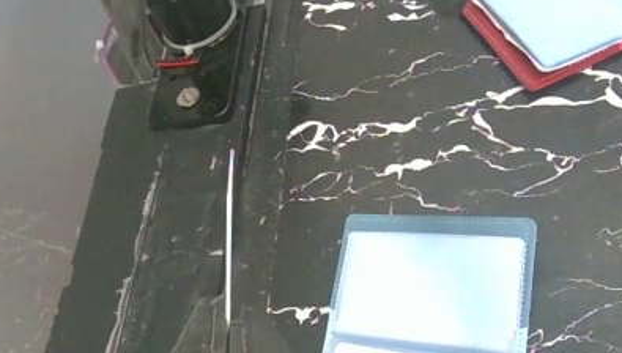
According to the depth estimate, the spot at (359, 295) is 37.7 cm from the camera.
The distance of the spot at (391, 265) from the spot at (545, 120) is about 13.3 cm.
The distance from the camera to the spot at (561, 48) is 43.9 cm.
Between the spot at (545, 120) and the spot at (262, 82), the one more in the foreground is the spot at (545, 120).
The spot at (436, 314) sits 35.7 cm from the camera.
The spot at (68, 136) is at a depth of 55.9 cm.
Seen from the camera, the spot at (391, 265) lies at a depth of 37.8 cm.
